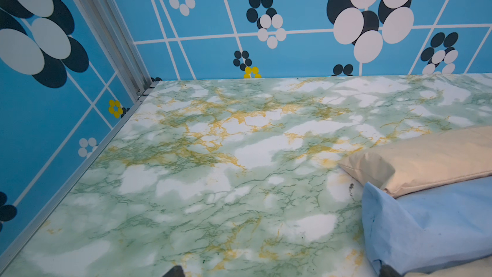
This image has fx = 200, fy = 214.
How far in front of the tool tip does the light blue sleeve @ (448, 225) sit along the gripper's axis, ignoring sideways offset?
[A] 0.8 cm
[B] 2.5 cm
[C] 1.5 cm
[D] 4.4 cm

[D]

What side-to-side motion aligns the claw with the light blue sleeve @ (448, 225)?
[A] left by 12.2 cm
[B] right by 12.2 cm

[B]

